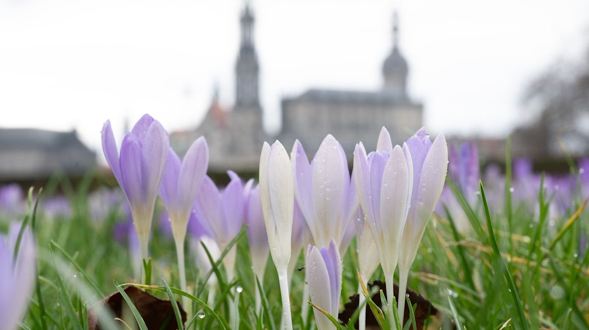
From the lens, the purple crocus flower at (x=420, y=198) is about 36.8 cm away.
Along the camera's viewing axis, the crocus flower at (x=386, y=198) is 36.8 cm out.
